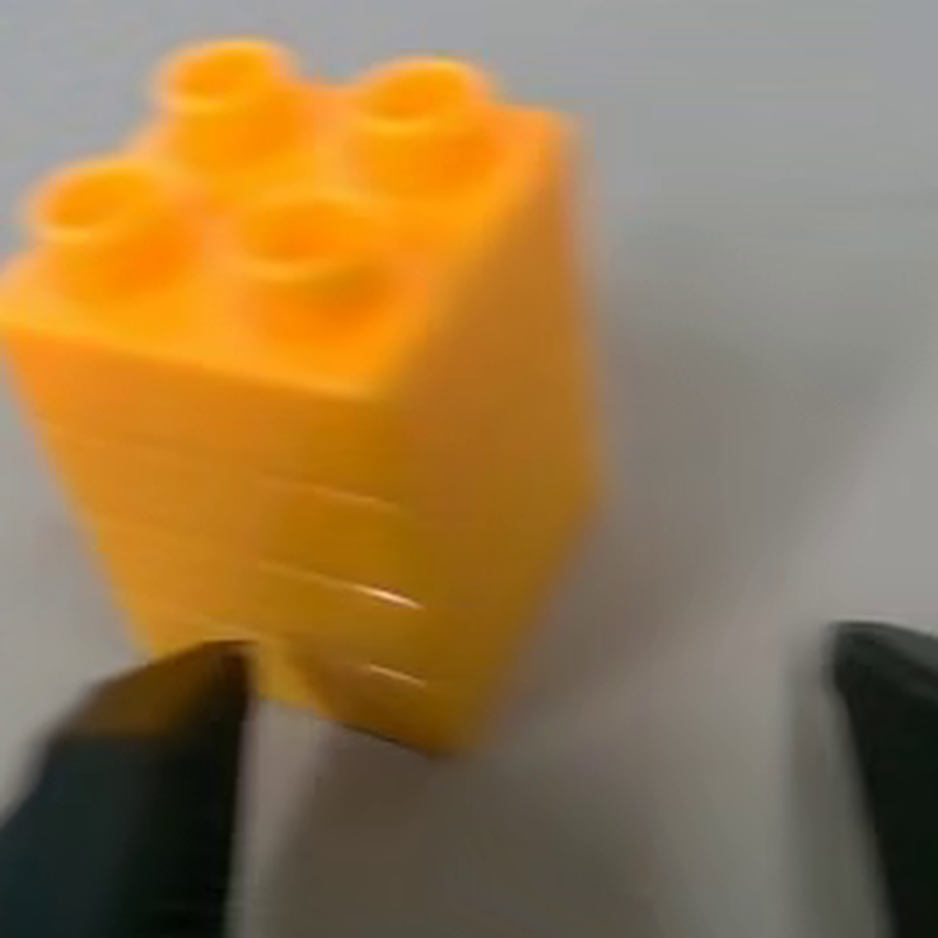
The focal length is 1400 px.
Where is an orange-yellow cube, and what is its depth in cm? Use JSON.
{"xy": [292, 330], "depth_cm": 8.6}
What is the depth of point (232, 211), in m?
0.10
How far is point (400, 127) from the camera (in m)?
0.09
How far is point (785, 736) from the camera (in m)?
0.10
